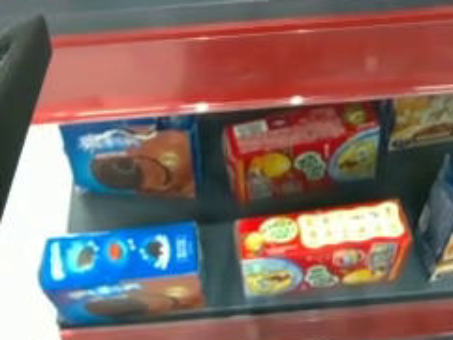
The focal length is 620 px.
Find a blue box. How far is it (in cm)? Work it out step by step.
Location: (119, 275)
Endpoints: (40, 283), (201, 266)
Apparent size = sqrt((201 - 40)^2 + (283 - 266)^2) = 162 px
Real size ≈ 12.4 cm
Distance from the camera = focal length * real size / apparent size = 620 * 12.4 / 162 = 47.5 cm
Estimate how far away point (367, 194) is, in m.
0.580
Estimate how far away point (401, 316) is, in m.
0.527
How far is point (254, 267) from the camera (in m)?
0.485
